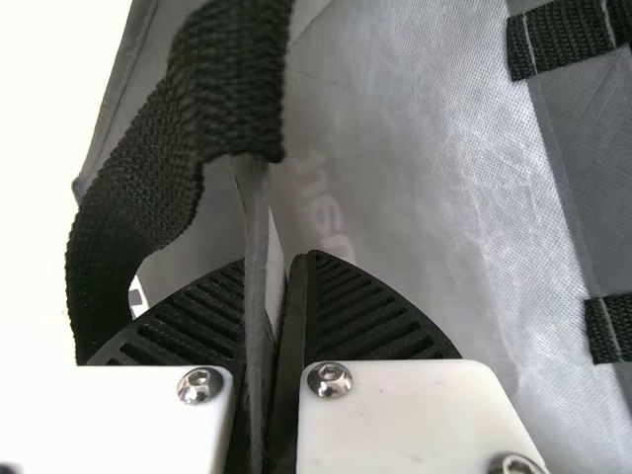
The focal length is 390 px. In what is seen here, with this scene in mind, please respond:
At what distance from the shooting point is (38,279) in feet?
1.21

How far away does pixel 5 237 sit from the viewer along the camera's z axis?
362mm

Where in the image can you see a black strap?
[149, 197]
